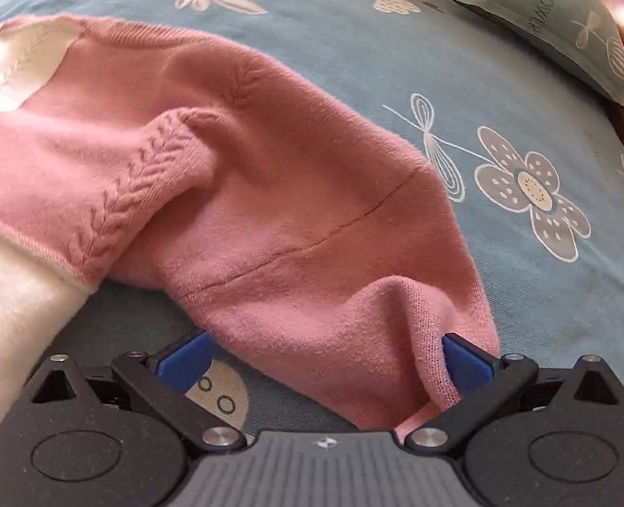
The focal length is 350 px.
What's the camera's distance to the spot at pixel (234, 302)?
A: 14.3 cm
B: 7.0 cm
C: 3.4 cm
A
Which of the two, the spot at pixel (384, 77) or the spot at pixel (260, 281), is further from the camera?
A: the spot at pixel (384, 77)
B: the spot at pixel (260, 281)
A
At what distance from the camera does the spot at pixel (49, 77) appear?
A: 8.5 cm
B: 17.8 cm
B
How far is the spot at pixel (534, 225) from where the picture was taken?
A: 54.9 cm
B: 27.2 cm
B
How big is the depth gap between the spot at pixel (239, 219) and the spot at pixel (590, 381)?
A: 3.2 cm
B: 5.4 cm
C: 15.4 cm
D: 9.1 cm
D
